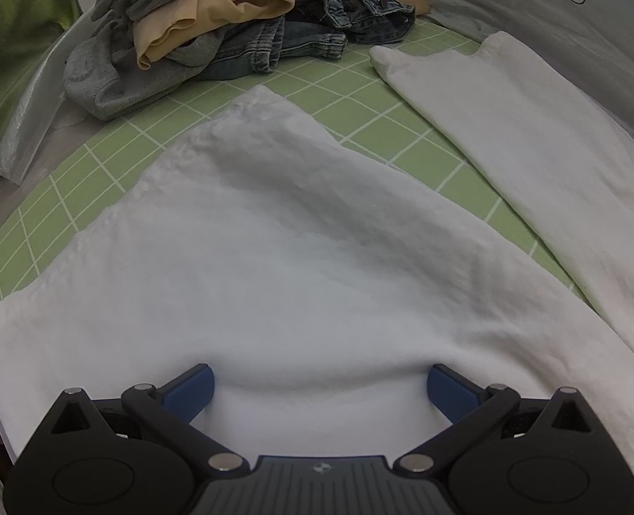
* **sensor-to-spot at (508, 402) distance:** 3 inches.
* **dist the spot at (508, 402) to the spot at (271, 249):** 6 inches.
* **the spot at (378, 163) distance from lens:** 6 inches.
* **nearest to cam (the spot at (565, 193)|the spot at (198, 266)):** The spot at (198, 266).
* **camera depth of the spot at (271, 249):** 7 inches.
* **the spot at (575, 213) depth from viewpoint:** 8 inches.
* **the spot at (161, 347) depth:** 6 inches.
